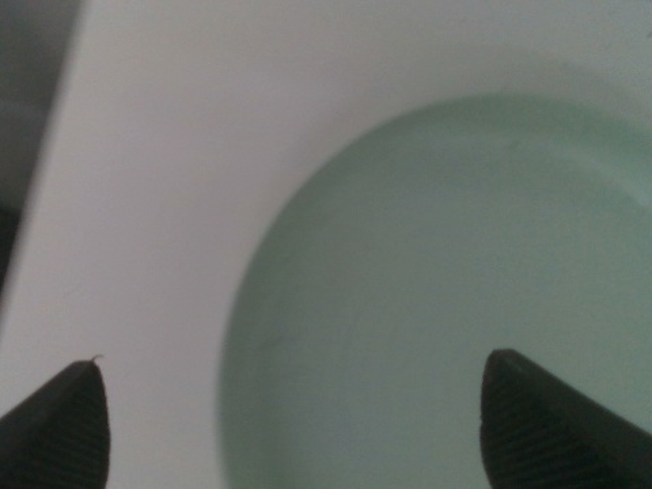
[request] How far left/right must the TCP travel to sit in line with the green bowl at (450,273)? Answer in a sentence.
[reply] The TCP must translate sideways to align with the green bowl at (450,273), by 5.9 centimeters right.
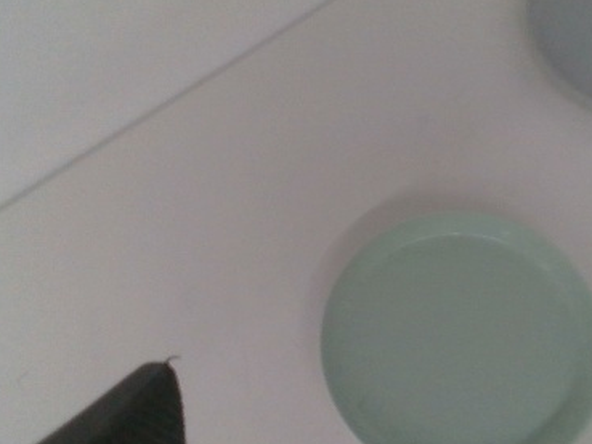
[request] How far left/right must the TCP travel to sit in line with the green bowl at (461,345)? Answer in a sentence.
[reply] The TCP must translate sideways to align with the green bowl at (461,345), by 5.1 centimeters right.
